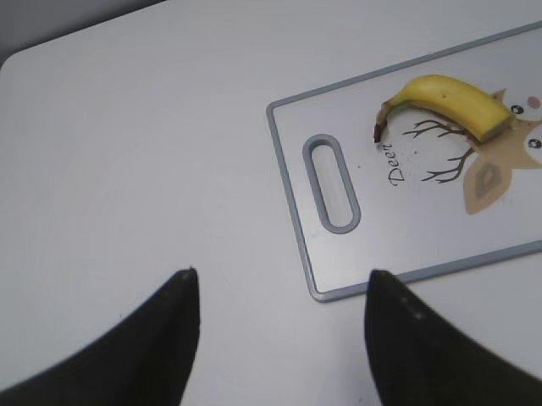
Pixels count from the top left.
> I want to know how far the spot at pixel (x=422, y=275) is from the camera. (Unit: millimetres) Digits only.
374
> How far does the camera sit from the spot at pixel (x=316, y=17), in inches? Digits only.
19.9
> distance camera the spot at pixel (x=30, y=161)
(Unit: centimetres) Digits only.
52.6
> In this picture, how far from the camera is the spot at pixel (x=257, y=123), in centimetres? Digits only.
47.3
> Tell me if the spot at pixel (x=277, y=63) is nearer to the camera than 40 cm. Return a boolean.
False
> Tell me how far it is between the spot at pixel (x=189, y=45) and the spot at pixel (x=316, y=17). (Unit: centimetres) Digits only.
16.4
